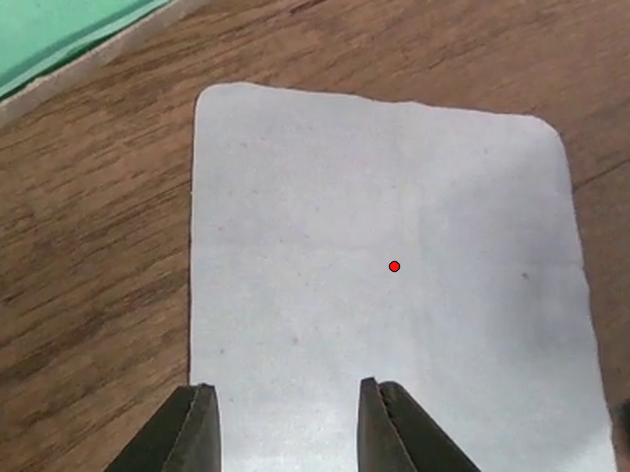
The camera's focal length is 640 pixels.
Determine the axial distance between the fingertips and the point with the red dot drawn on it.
Around 4.0 inches.
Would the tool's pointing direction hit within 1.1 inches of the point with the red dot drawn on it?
No.
